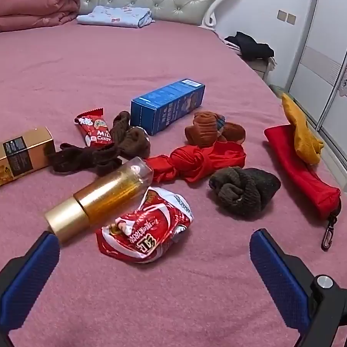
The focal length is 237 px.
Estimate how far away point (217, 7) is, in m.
1.57
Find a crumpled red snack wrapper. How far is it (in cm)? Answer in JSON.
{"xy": [144, 231], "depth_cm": 19.9}
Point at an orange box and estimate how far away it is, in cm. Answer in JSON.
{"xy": [6, 162], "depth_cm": 23.2}
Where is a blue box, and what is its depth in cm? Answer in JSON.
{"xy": [167, 105], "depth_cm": 35.0}
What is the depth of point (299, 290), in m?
0.06
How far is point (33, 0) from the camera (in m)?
1.11
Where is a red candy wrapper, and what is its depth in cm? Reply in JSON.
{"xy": [94, 129], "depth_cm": 31.7}
